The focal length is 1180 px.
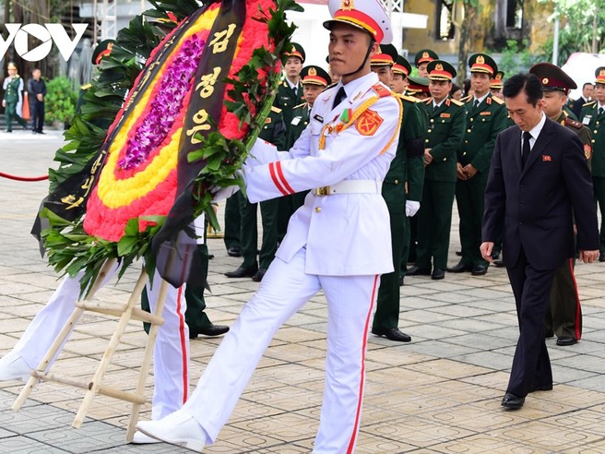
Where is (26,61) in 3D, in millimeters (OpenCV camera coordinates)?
(-8506, -5098, 36134)

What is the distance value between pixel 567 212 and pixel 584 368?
1.28 m

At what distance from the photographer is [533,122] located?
6.57 metres

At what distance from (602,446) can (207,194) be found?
92.1 inches

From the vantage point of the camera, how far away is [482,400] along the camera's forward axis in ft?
21.3

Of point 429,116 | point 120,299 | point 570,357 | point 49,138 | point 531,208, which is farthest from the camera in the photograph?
point 49,138

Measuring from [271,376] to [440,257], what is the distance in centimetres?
460

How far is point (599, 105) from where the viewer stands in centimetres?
1374

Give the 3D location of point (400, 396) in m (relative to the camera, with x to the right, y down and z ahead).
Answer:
(0.54, 0.94, 6.51)

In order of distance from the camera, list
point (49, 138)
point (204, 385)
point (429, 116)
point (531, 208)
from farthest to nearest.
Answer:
point (49, 138)
point (429, 116)
point (531, 208)
point (204, 385)

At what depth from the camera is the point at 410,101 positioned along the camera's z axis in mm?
9236

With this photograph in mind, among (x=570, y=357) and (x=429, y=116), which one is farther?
(x=429, y=116)

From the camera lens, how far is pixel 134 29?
5.70 m

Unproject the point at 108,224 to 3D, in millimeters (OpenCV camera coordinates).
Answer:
(-821, -10, 4965)

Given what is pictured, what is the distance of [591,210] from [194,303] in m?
2.68

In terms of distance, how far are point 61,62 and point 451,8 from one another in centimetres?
1392

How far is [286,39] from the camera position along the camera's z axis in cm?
484

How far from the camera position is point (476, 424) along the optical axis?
19.6 feet

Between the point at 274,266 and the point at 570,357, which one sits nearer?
the point at 274,266

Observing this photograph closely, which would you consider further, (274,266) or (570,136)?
(570,136)

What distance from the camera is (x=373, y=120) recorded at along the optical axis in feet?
16.5

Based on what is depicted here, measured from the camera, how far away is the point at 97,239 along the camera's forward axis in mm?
4945

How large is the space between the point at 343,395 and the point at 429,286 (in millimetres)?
5783
